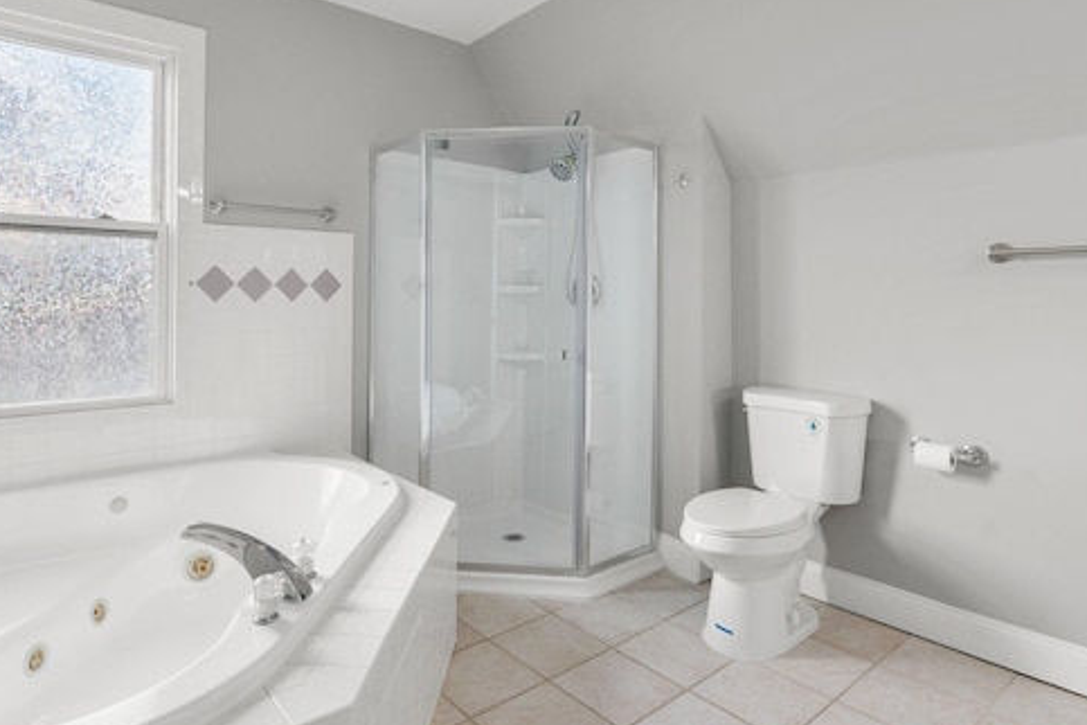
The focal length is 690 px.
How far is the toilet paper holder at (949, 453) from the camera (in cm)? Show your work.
Opposite edges: (910, 452), (990, 463)
Actual span ≈ 26.3 cm
Span in the image = √((990 − 910)² + (463 − 452)²) = 81 px
Distance from the camera = focal length × actual span / span in the image = 690 × 26.3 / 81 = 224.0 cm
